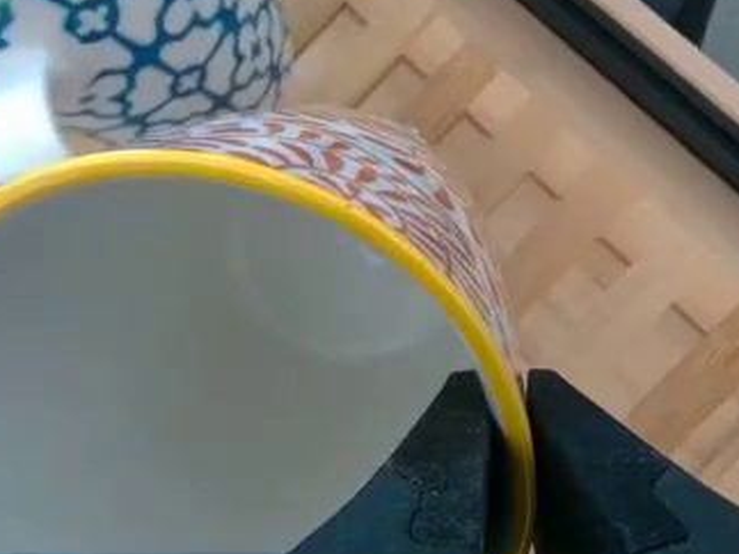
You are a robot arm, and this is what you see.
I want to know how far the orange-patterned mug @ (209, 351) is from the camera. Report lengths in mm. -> 148
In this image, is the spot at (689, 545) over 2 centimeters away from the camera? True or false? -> True.
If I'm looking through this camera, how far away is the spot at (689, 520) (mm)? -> 61
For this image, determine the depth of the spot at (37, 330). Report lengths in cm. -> 12.0
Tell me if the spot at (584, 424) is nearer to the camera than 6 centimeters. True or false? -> False.
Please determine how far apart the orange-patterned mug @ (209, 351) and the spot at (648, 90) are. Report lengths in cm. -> 28.4
